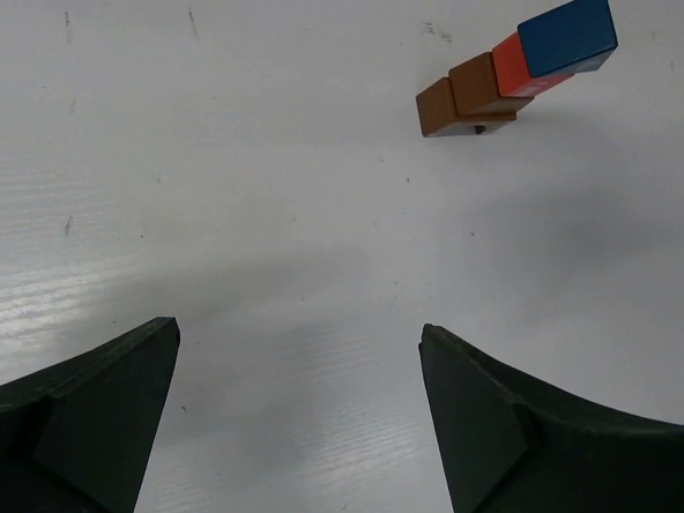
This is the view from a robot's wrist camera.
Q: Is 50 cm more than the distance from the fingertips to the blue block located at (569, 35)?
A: yep
